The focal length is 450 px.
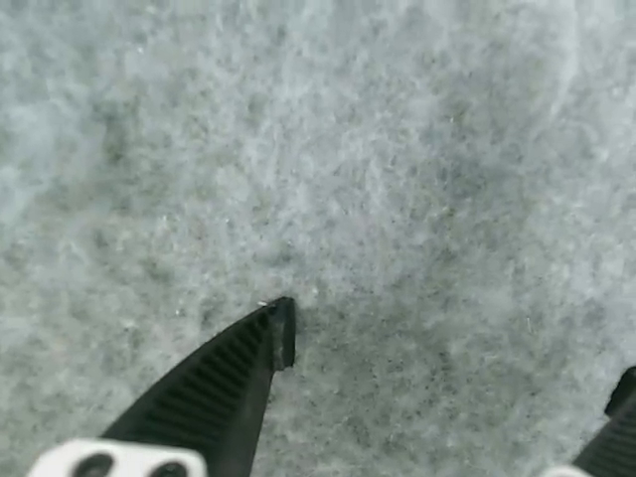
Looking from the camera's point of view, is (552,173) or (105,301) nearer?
(105,301)

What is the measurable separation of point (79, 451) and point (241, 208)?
5.8 centimetres

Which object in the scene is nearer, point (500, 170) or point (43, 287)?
point (43, 287)

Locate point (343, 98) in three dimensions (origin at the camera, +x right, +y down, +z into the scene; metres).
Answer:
(0.004, -0.034, 0.107)

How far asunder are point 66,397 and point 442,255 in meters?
0.101

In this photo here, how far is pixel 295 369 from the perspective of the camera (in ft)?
0.395

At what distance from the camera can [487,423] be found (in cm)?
14.0

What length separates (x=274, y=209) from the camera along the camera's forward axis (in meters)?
0.109

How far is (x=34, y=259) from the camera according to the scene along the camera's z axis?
0.326ft

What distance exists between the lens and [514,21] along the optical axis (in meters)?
0.113

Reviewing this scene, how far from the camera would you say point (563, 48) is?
11.8cm

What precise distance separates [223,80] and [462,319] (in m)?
0.090

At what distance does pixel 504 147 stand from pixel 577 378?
81 mm

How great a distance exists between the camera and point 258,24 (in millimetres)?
100

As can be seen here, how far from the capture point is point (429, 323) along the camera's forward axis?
12.7cm

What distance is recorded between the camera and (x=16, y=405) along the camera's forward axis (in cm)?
10.6

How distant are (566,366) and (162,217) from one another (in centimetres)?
12.9

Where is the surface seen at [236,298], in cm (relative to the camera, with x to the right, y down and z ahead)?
(-2.3, 1.5, 11.2)

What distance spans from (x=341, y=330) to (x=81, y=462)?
6.7 cm

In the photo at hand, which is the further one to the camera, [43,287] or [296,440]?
[296,440]

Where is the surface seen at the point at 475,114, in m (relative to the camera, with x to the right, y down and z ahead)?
(0.038, -0.032, 0.116)
